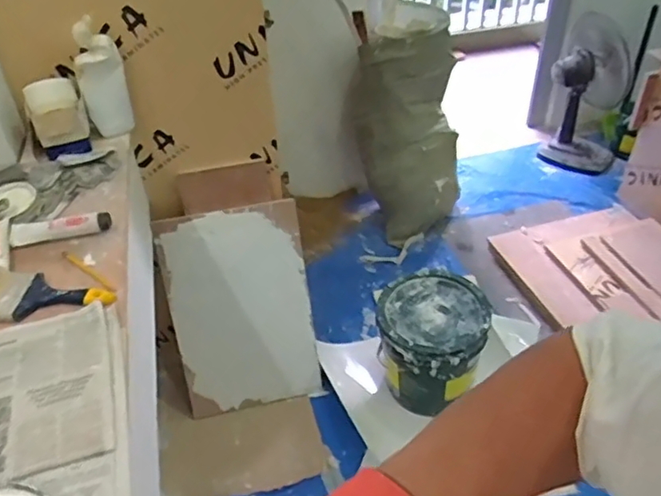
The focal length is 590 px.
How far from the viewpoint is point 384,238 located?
247.3 centimetres

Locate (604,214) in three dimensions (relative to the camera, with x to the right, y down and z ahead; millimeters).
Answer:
(1156, -143, 2494)

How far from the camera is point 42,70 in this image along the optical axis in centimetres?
133.9

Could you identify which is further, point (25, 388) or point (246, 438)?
point (246, 438)

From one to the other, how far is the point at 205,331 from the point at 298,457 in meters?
0.449

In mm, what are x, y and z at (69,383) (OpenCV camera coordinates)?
(-365, 189, 825)

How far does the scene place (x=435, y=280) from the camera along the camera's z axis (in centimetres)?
174.7

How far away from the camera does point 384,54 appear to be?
208.4 centimetres

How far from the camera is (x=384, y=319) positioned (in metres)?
1.664

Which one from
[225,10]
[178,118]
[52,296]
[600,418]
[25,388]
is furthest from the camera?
[178,118]

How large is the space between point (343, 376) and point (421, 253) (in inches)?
29.98

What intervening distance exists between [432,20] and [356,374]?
1282mm

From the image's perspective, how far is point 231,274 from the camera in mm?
1656

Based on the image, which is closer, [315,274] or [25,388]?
[25,388]

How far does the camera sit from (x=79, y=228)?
108.4 cm

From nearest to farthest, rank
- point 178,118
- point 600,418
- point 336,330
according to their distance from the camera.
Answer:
point 600,418, point 178,118, point 336,330

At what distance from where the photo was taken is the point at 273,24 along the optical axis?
2277 mm

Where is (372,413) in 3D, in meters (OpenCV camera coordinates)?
(0.125, 0.489, 1.750)

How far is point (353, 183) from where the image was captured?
2.647 meters

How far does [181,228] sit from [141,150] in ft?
0.748

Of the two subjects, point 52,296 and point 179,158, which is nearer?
point 52,296

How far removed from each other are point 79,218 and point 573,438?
95.7 centimetres

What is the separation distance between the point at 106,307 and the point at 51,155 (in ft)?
1.816
